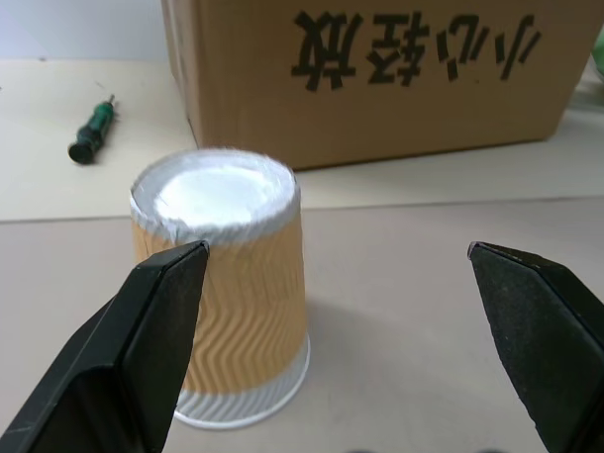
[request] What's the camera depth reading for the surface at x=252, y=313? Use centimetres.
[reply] 12.4 centimeters
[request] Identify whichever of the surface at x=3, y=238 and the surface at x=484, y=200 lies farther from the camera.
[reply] the surface at x=484, y=200
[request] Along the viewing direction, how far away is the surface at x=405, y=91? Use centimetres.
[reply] 29.0 centimeters
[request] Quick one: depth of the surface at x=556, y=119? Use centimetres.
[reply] 36.4 centimeters
